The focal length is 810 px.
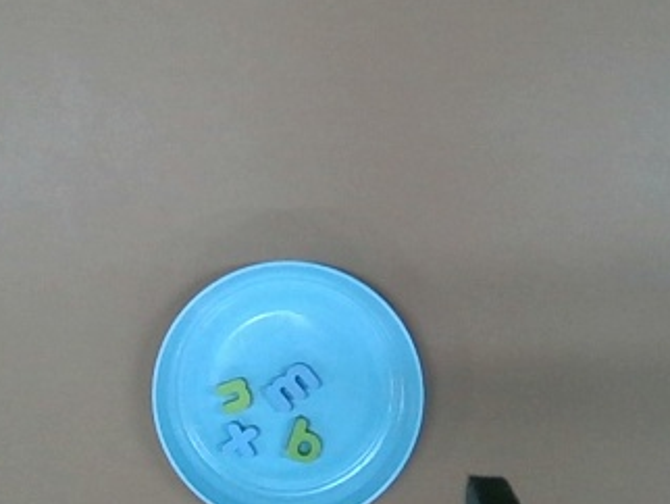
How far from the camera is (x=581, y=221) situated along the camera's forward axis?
24.81 inches

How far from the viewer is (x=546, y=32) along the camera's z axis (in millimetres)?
621

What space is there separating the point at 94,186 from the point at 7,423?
195 mm

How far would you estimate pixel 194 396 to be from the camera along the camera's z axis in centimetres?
61.0

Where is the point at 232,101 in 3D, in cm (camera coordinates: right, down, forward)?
(-7.9, -11.5, 60.7)

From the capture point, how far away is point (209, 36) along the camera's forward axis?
0.60m

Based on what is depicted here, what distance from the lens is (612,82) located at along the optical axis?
2.055 feet

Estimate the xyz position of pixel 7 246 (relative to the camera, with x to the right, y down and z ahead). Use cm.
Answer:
(-25.2, -0.4, 60.2)

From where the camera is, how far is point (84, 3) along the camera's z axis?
0.60m

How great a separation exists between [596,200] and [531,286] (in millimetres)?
82

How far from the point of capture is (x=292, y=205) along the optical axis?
0.61m

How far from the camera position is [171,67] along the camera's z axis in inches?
23.74

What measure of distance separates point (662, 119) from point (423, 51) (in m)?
0.19

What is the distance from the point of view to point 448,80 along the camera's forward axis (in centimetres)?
61.8

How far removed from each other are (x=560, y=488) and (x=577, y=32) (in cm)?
35.0

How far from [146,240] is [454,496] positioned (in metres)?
0.31

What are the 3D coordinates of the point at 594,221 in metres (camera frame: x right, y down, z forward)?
(0.197, -0.024, 0.631)

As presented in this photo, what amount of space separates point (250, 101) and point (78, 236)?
0.17m
